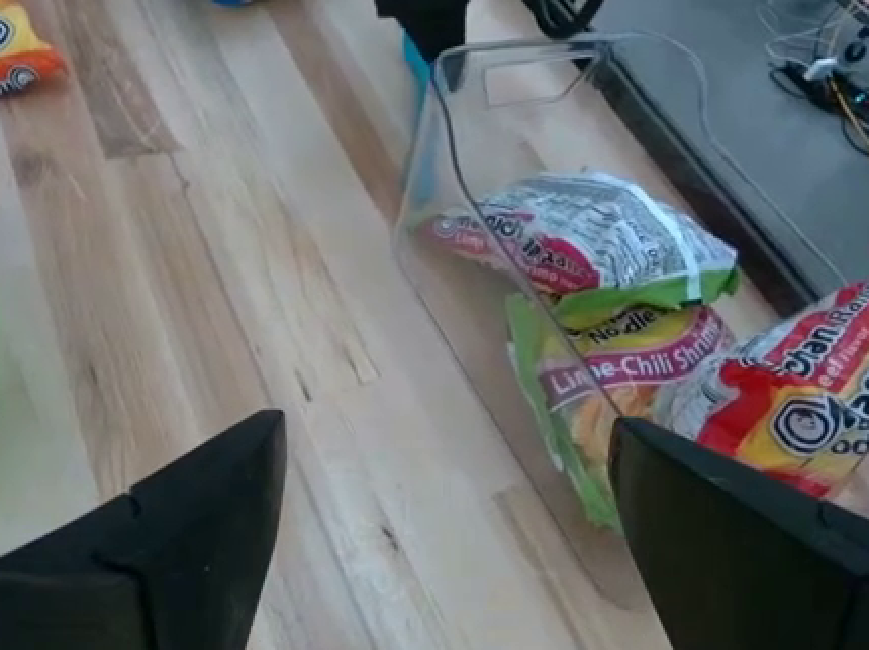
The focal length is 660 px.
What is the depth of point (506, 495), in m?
0.299
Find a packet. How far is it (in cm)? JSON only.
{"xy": [787, 404], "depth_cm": 22.3}
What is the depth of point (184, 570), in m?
0.067
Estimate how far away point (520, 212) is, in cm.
32.2
